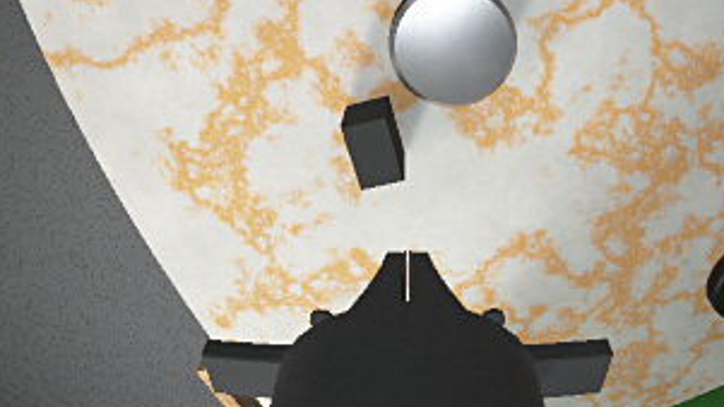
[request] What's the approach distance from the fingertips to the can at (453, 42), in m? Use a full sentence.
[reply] Looking down the gripper's axis, the fingertips are behind the can at (453, 42) by 0.214 metres.
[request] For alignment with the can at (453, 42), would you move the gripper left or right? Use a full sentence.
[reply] Horizontally, the can at (453, 42) is offset from the gripper to the right.
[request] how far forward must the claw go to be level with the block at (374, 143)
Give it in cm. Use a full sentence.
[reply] The approach depth from the fingertips to the block at (374, 143) is about 20.4 centimetres.
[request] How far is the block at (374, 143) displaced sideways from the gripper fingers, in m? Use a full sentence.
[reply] Measured sideways from the fingers, the position of the block at (374, 143) is 0.021 metres left.
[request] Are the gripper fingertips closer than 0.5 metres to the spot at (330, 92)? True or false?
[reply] True
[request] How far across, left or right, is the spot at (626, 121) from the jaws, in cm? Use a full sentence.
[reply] The left/right displacement of the spot at (626, 121) relative to the tool tip is 17.4 centimetres right.
